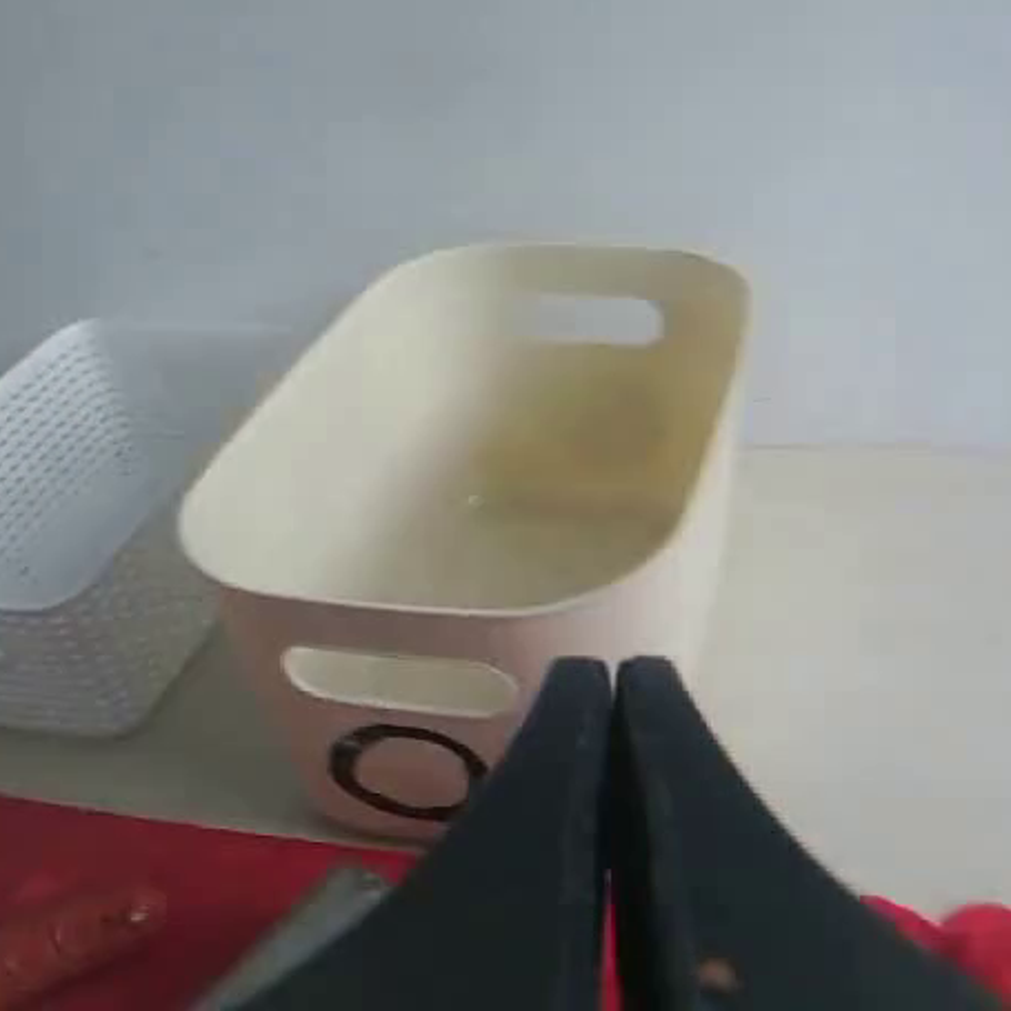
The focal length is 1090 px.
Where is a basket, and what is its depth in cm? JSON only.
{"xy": [474, 494], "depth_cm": 59.0}
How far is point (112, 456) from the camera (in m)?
0.641
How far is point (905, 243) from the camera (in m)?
0.526
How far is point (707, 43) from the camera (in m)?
0.482
